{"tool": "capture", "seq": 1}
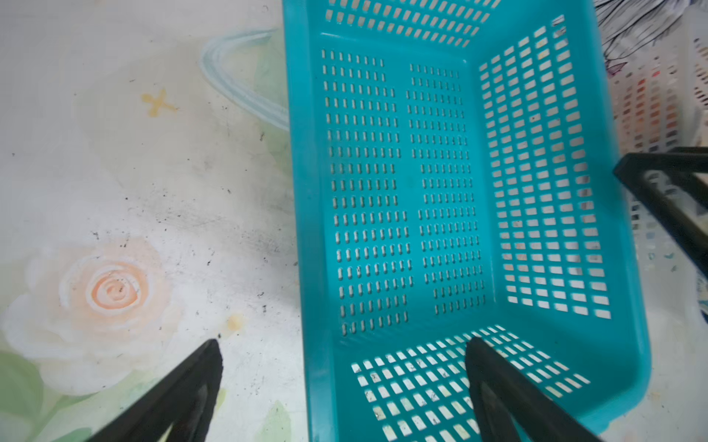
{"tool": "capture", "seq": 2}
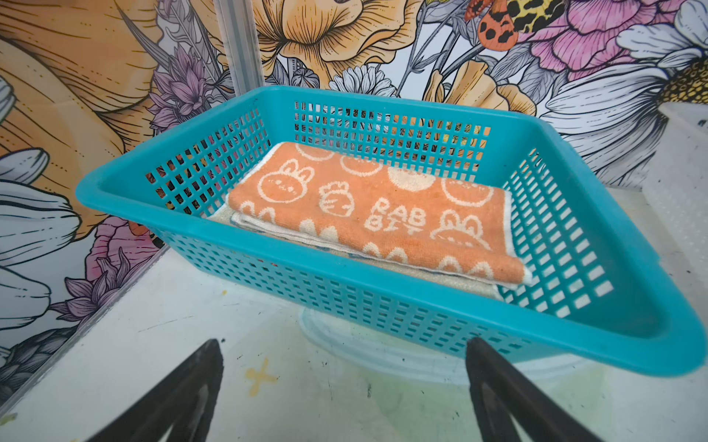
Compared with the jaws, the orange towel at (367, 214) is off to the right.
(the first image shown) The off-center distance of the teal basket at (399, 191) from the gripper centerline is 5.7 cm to the right.
